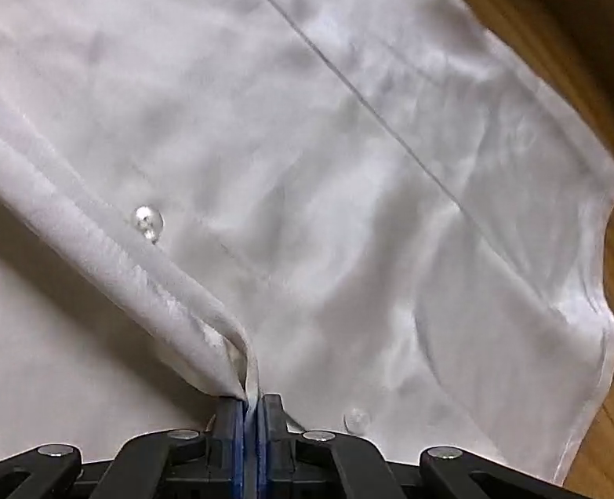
[request] Tell me which of the shirt seen at <261, 49> and the spot at pixel <578, 481> is more distant from the lens.
[reply] The spot at pixel <578, 481>.
[request] Along the viewing direction, how far away is the spot at pixel <249, 159>? Answer in millimetres.
[reply] 208 millimetres.
[request] How far does the shirt seen at <261, 49> sit from the spot at pixel <249, 159>? Answer in millimetres.
[reply] 53 millimetres.
[request] Which is the more distant of the spot at pixel <564, 227> and the spot at pixel <125, 293>?
[reply] The spot at pixel <564, 227>.
[request] Please estimate how far the spot at pixel <125, 293> lies from the spot at pixel <81, 386>. Answer in millimetres.
[reply] 26 millimetres.
[request] Need the closer of the spot at pixel <572, 168> and the spot at pixel <401, 324> to the camera.
[reply] The spot at pixel <401, 324>.
[request] Determine the distance from the spot at pixel <564, 227> to the spot at pixel <578, 481>. Answer in millimetres.
[reply] 143 millimetres.
